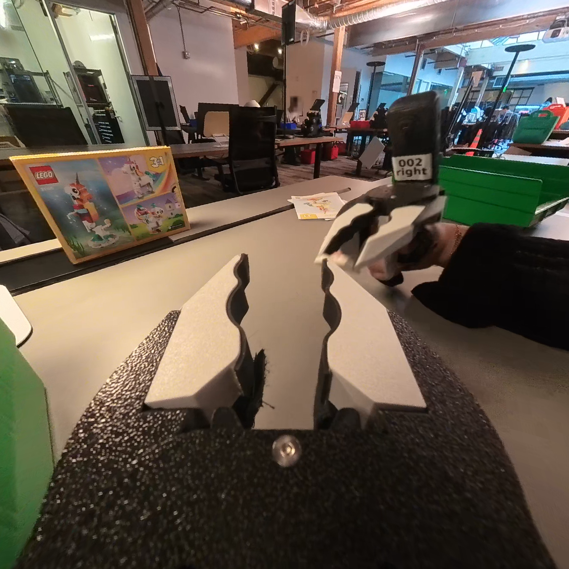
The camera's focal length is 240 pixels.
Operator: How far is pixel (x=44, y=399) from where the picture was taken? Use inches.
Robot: 7.3 in.
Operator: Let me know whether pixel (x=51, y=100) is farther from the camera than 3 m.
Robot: Yep.
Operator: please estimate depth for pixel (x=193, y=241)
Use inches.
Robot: 16.8 in.
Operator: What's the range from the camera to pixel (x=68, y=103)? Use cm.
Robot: 437.4 cm.
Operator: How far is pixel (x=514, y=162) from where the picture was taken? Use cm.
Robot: 54.8 cm.
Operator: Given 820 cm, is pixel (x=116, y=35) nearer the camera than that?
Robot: Yep.
